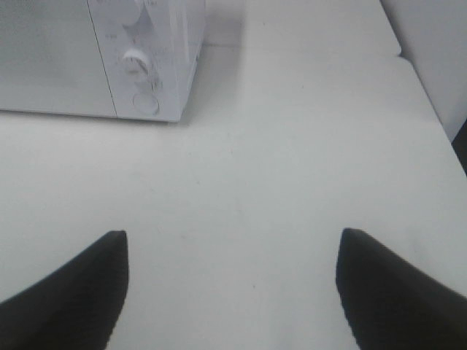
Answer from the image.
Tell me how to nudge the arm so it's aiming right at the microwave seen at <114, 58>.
143mm to the left / 28mm up.
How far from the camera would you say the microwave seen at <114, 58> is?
About 464mm.
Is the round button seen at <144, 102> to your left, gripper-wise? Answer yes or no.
Yes.
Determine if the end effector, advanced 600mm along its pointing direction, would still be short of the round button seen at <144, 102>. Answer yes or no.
No.
